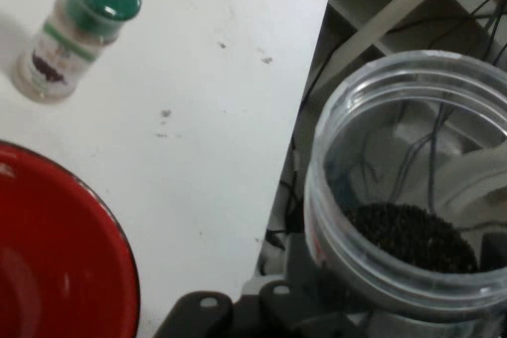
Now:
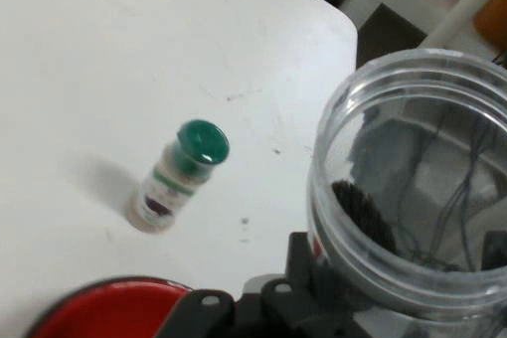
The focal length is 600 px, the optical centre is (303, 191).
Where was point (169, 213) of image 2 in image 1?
[61, 78]
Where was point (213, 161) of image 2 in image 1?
[117, 16]
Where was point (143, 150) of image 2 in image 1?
[50, 6]
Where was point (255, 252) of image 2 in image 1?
[173, 151]
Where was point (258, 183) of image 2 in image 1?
[192, 75]
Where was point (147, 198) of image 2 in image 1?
[34, 55]
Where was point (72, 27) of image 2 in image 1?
out of view
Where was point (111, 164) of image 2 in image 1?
[5, 14]
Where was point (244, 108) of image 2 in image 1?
out of view
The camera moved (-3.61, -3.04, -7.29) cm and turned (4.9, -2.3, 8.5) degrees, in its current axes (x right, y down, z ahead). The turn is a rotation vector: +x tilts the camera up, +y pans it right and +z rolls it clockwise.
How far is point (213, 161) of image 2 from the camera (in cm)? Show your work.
Same point in image 1: (117, 16)
Lens distortion: small
Without the rotation = (117, 16) rotated by (-4.9, 2.3, -8.5) degrees = (127, 99)
Parallax in x = 127 - 213 = -86 px
Pixels from centre = 127 - 303 = -176 px
Depth = (focal length * move right - pixels from centre * move ahead) / parallax = (600 * (-3.61) - (-176) * (-7.29)) / (-86) = (-2166 - 1283.04) / (-86) = -3449.04 / (-86) = 40.1 cm
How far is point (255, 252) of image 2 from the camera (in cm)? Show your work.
Same point in image 1: (173, 151)
Lens distortion: small
Without the rotation = (173, 151) rotated by (-4.9, 2.3, -8.5) degrees = (197, 220)
Parallax in x = 197 - 255 = -58 px
Pixels from centre = 197 - 303 = -106 px
Depth = (focal length * move right - pixels from centre * move ahead) / parallax = (600 * (-3.61) - (-106) * (-7.29)) / (-58) = (-2166 - 772.74) / (-58) = -2938.74 / (-58) = 50.7 cm
